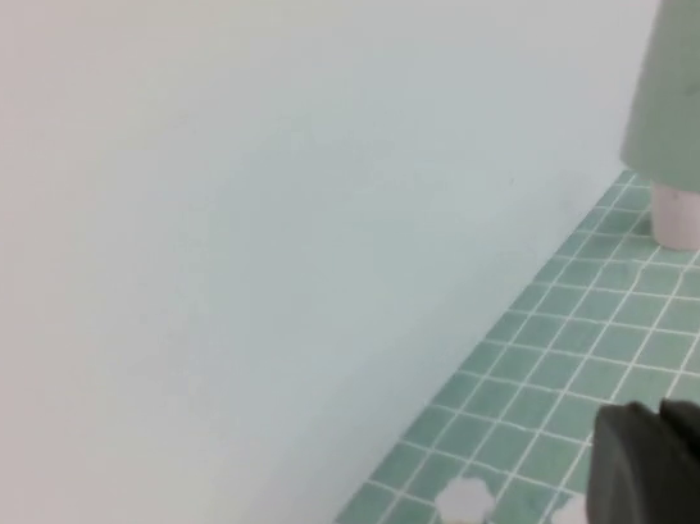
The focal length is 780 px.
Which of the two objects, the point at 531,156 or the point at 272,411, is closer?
the point at 272,411

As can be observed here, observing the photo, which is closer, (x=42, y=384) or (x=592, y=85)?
(x=42, y=384)

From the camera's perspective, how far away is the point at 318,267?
0.55m

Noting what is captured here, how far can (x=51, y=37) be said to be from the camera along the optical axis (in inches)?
15.10

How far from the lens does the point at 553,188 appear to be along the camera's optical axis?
760mm

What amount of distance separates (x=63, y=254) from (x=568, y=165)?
0.52 meters

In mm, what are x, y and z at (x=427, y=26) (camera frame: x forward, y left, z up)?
(583, -58, 176)

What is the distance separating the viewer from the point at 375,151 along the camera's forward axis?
0.57 meters

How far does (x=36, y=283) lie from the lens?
40.4 cm

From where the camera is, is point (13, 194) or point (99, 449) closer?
point (13, 194)

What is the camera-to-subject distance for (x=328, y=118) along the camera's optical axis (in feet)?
1.74

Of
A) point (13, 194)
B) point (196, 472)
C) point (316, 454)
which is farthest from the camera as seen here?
point (316, 454)

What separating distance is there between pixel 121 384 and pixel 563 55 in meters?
0.50

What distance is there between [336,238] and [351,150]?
0.06 m

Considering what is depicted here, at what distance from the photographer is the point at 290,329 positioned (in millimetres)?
543

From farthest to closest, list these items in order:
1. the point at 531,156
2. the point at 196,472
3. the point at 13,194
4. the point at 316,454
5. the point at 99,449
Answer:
1. the point at 531,156
2. the point at 316,454
3. the point at 196,472
4. the point at 99,449
5. the point at 13,194

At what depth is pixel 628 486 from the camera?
9.4 centimetres

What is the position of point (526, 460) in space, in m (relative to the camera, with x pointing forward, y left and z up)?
(0.588, -0.132, -0.149)

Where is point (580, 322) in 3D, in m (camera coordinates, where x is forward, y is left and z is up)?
(0.692, -0.204, -0.053)

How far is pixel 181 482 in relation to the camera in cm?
50.0

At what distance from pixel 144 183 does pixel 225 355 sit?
0.427 feet

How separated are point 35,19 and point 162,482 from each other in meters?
0.28

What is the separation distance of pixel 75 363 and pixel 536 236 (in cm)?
47.0
